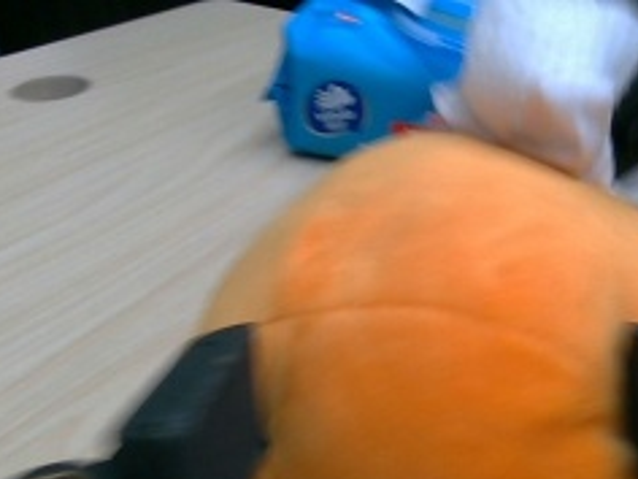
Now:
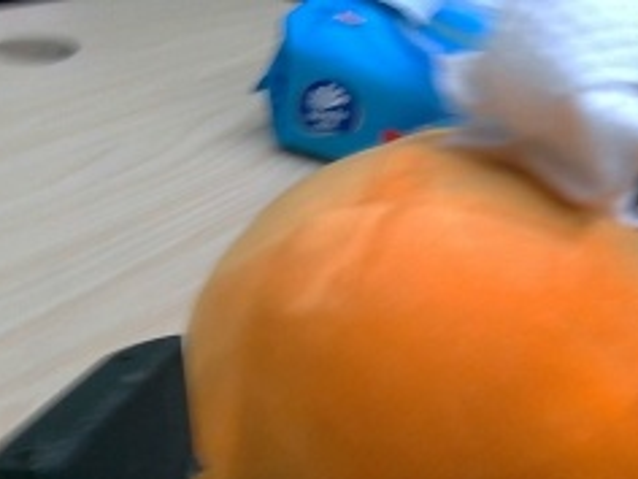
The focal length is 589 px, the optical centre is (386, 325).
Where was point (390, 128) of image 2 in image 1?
[398, 121]
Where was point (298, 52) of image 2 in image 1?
[302, 58]
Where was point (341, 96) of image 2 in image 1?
[347, 96]
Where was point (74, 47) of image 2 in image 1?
[88, 80]
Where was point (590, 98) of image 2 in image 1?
moved
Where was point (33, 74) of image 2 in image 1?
[52, 110]
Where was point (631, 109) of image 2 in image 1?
moved
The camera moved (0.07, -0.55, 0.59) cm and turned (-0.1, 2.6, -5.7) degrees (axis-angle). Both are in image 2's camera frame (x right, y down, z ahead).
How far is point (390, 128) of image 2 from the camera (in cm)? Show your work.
Match in image 1: (398, 121)
Lens distortion: small
Without the rotation = (398, 121) rotated by (0.1, -2.6, 5.7) degrees = (392, 121)
Disparity in y = 121 - 128 = -7 px, too small to triangulate
Estimated depth ≈ 29.2 cm
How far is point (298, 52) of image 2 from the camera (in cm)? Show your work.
Match in image 1: (302, 58)
Lens distortion: small
Without the rotation = (302, 58) rotated by (0.1, -2.6, 5.7) degrees = (302, 47)
Disparity in y = 47 - 52 = -5 px, too small to triangulate
Estimated depth ≈ 28.7 cm
